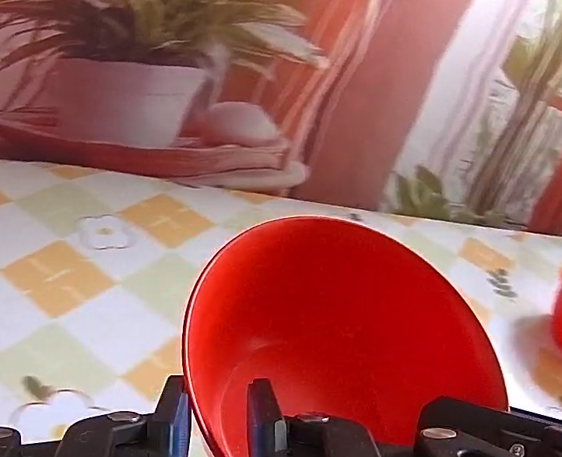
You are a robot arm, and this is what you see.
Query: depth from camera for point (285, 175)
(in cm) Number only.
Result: 64.8
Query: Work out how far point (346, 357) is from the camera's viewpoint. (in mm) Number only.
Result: 207
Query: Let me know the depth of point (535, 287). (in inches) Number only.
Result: 21.8
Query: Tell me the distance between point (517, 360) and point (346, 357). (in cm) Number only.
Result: 30.5
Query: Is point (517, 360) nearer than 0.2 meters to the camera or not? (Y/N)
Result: N
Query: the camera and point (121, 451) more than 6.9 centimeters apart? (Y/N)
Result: Y
